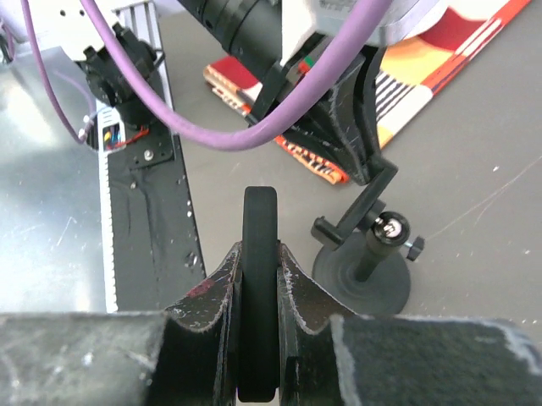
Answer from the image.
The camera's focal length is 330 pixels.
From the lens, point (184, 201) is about 46.8 cm away.
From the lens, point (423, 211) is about 42.0 cm away.
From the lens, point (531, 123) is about 45.4 cm away.
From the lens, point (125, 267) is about 43.2 cm away.
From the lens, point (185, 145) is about 51.2 cm away.
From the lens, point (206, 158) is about 49.6 cm away.
